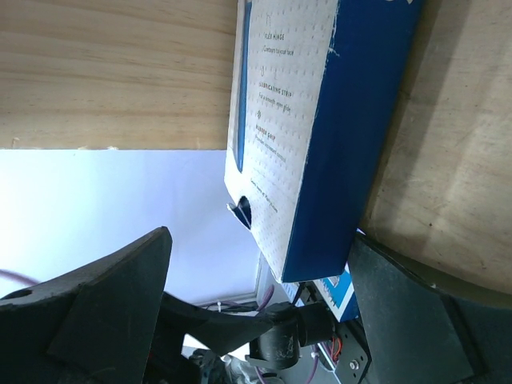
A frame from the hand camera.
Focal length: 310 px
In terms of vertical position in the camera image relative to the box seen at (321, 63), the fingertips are further down.
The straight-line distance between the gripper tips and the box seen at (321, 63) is 8.3 centimetres.
